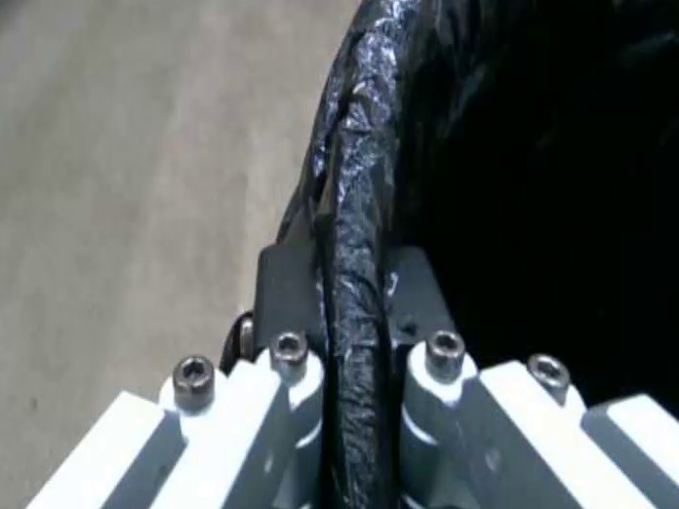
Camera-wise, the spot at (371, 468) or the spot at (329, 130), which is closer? the spot at (371, 468)
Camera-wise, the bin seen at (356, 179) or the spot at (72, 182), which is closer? the bin seen at (356, 179)
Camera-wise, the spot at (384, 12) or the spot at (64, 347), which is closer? the spot at (384, 12)
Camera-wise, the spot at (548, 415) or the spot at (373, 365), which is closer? the spot at (548, 415)
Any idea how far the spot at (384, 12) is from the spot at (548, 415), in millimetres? 84 mm
